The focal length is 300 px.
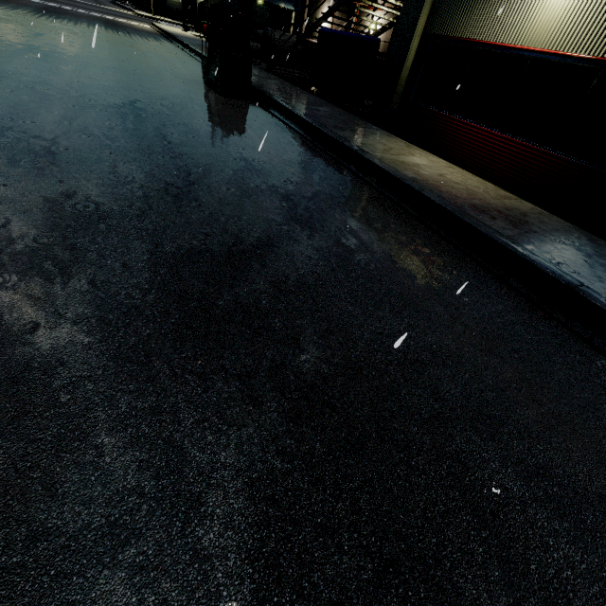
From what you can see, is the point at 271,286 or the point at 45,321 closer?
the point at 45,321

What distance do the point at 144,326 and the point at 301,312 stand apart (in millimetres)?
1313

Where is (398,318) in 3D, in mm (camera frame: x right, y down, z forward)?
(959, 157, 3053)

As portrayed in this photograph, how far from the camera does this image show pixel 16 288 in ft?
7.84

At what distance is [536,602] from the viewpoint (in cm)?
154

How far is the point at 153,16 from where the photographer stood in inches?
1738

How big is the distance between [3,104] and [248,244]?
5.83m

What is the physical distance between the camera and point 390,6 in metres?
18.4

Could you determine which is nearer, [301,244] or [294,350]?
[294,350]

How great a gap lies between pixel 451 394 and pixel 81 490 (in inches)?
98.4

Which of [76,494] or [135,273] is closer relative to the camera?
[76,494]

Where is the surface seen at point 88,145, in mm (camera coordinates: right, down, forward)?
(-3393, -2494, 4793)

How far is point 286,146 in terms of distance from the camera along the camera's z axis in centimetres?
702

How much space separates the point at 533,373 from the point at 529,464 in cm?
103

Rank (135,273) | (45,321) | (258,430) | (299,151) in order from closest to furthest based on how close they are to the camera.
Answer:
(258,430)
(45,321)
(135,273)
(299,151)

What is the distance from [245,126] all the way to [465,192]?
545 cm

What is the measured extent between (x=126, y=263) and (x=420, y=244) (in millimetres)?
3792

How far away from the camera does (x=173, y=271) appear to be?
2.92 meters

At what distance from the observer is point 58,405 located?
1.80 meters

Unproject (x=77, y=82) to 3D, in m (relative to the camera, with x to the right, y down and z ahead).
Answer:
(-5.67, -5.53, 7.61)

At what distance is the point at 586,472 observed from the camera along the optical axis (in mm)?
2158

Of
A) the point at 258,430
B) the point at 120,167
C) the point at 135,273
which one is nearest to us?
the point at 258,430

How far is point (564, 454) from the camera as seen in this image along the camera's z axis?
88.2 inches
